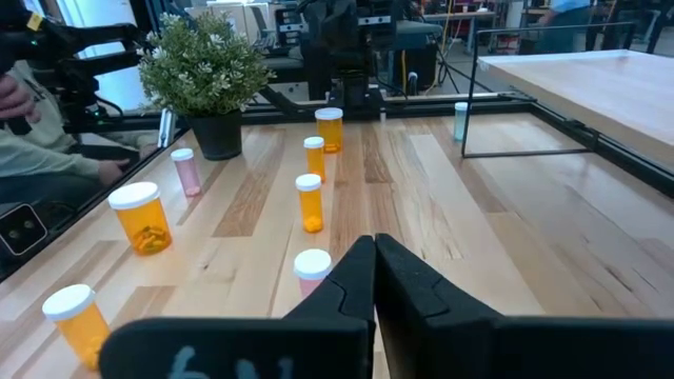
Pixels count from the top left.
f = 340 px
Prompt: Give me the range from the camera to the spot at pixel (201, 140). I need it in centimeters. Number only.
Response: 55.1

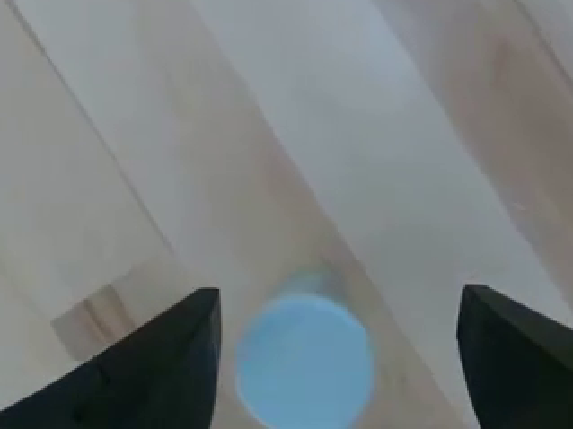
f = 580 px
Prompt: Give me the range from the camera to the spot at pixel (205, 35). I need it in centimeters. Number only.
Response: 16.9

